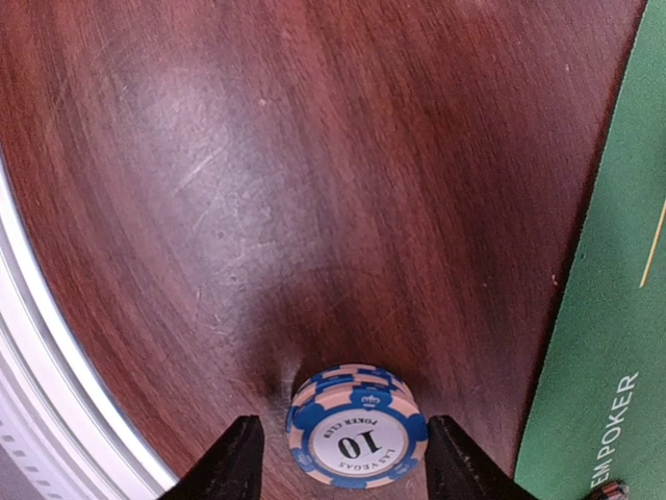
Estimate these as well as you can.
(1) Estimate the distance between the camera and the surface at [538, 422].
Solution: approx. 10.4 centimetres
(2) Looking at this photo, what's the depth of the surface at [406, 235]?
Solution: approx. 9.2 centimetres
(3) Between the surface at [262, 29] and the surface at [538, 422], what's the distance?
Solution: approx. 15.5 centimetres
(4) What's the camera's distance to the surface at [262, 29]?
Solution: approx. 8.0 centimetres
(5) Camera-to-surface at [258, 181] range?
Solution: approx. 9.0 centimetres
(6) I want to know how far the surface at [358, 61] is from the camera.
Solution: approx. 8.2 centimetres
